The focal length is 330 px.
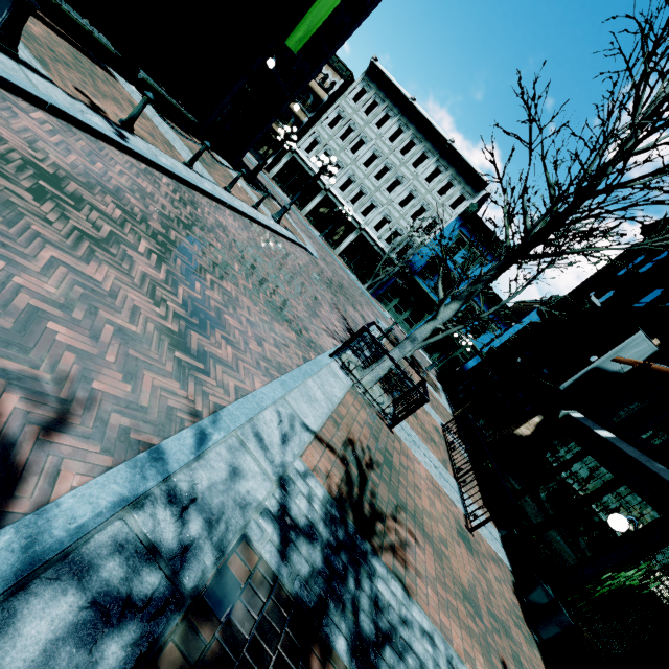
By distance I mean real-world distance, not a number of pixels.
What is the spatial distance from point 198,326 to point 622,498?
31.5 feet

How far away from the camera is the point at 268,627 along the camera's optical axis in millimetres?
2160

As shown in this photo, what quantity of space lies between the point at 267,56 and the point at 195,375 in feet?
48.9

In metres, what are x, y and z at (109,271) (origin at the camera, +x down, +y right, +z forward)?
(-0.68, -2.41, 3.58)

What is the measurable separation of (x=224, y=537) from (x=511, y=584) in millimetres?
6769

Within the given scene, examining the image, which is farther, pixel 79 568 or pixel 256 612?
pixel 256 612

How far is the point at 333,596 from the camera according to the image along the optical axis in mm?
2736

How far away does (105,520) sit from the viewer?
6.00 ft

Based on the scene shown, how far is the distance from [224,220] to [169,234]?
3566 mm

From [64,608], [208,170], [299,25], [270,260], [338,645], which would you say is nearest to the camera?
[64,608]

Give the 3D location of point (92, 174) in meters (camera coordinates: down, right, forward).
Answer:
(-2.30, -3.47, 4.79)

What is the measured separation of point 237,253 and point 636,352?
40.1 feet

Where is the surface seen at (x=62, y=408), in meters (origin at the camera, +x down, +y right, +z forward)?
(0.49, -1.80, 2.22)

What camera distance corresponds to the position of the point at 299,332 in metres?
7.21

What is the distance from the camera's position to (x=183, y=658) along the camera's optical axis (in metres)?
1.72

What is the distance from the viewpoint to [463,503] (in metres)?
7.57

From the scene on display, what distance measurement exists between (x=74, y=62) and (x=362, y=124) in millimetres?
27541

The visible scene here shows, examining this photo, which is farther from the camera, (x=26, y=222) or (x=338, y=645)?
(x=26, y=222)

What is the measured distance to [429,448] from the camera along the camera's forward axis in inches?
338

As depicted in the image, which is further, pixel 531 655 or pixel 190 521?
pixel 531 655

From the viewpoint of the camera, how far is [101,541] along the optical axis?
176cm

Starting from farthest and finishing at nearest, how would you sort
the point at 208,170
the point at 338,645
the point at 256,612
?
the point at 208,170 > the point at 338,645 > the point at 256,612

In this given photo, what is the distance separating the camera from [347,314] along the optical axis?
13.9 meters
